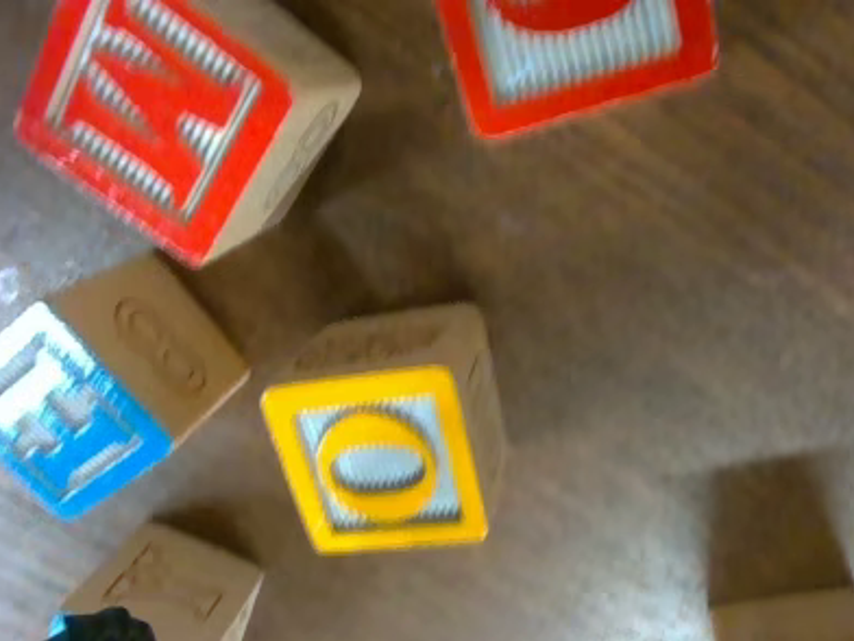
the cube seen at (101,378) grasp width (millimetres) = 41
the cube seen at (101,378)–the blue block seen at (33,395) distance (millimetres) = 13
